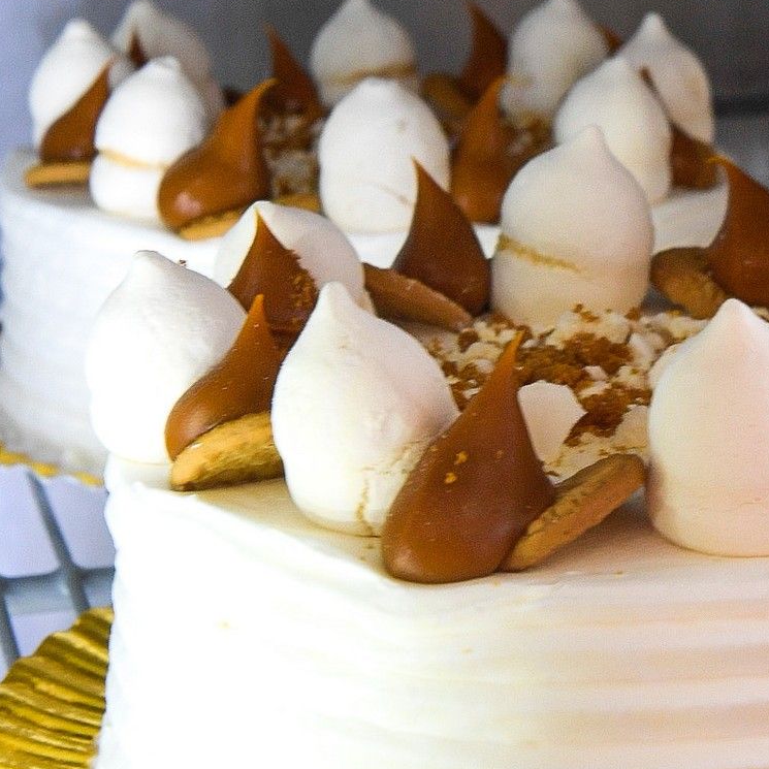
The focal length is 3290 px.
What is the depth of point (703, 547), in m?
0.711
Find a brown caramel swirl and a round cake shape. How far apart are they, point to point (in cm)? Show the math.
Brown caramel swirl: pixel (471, 490), depth ≈ 69.7 cm
Round cake shape: pixel (664, 744), depth ≈ 70.7 cm
Offset across the image ≈ 6.8 cm
Depth offset = 70.7 − 69.7 = 1.0 cm
Straight-line distance = √(offset across the image² + depth offset²) = √(6.8² + 1.0²) = 6.9 cm
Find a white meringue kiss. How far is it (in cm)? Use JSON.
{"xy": [742, 440], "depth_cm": 69.9}
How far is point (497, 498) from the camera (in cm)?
69.9
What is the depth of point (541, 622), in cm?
69.5
